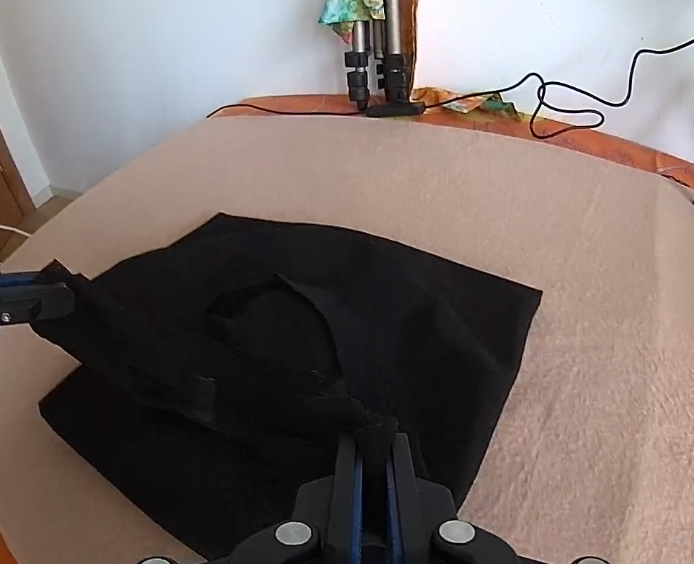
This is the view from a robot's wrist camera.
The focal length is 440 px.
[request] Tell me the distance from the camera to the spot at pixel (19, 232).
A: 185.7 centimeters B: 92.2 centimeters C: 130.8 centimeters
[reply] C
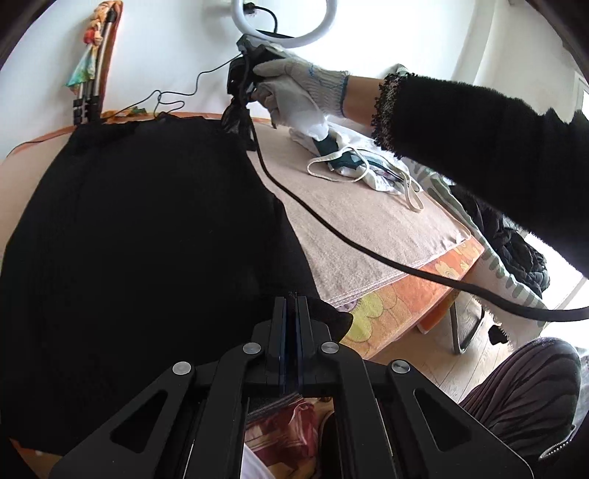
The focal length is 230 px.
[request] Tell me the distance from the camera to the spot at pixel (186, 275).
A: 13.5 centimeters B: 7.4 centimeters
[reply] A
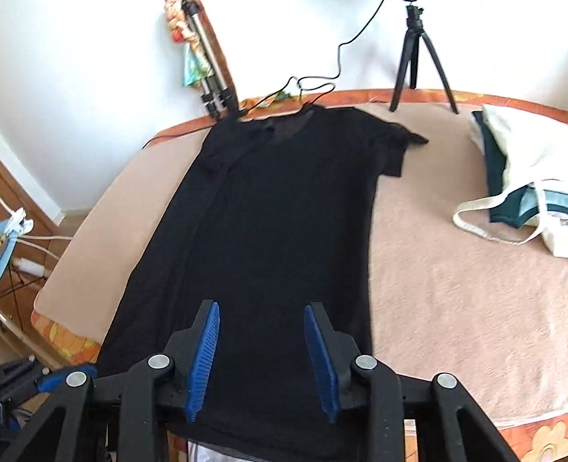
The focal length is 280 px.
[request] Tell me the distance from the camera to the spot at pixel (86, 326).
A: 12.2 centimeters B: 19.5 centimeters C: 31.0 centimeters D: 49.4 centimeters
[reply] C
